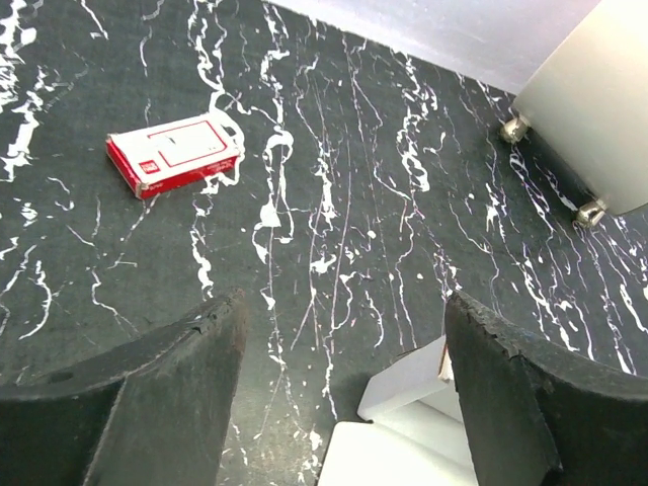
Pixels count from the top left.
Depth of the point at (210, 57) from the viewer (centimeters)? 35.5 centimeters
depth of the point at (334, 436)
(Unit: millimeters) 242 millimeters
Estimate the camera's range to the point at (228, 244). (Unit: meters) 0.277 meters
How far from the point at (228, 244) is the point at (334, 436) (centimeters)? 13.0 centimeters
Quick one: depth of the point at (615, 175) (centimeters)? 40.7 centimeters
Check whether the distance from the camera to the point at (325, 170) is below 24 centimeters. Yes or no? no
